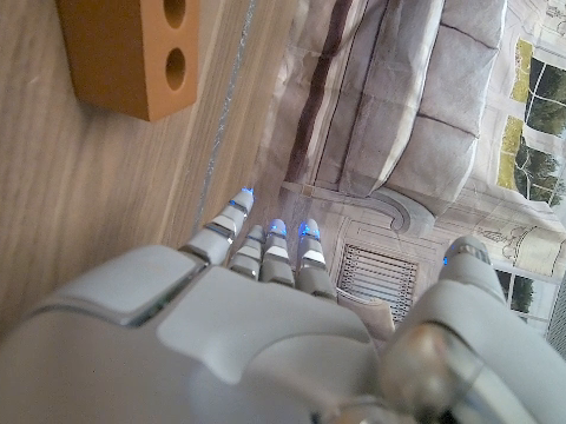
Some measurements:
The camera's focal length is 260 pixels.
Q1. How far into the scene is the wooden desk at (32, 224), counting from the camera (mm)? No need to be exact.
A1. approx. 142 mm

Q2. Tell me how much more distant the printed backdrop at (421, 118) is than the orange-brown block at (119, 53). (in mm) No need to be exact.
A2. approx. 395 mm

Q3. Relative to the camera, is the point at (178, 148) farther off than the point at (366, 100)? Write 1 for yes and 0 for no.
A3. 0

Q4. Between the point at (63, 189) and the point at (258, 22), which is further from where the shot was taken?
A4. the point at (258, 22)

Q5. whats closer to the camera the point at (250, 35) or the point at (548, 254)
A5. the point at (250, 35)

